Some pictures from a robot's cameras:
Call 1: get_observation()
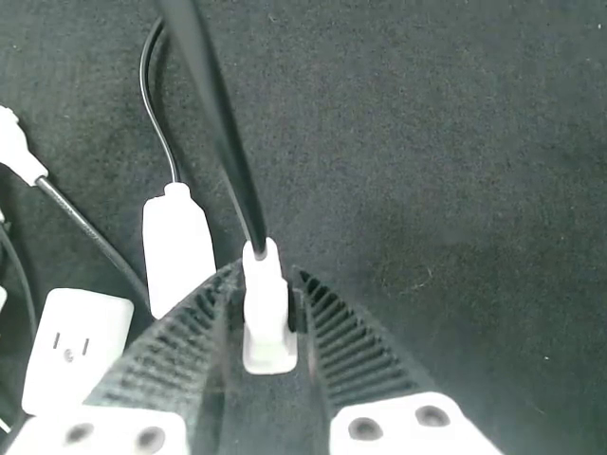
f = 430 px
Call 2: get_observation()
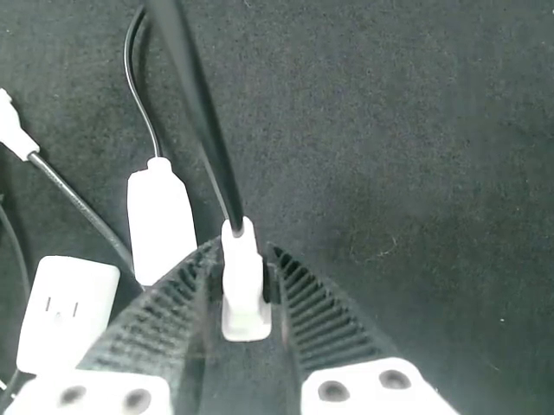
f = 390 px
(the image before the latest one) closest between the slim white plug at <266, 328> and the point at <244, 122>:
the slim white plug at <266, 328>
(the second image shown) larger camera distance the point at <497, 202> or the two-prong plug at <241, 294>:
the point at <497, 202>
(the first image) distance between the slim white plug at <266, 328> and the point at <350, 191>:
88 mm
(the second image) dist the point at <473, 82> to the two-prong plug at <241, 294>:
151 mm
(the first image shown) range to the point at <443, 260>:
181 mm
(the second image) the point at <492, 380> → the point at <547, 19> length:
172 mm
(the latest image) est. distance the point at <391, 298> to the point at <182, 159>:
117 mm
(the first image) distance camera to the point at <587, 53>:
194 mm
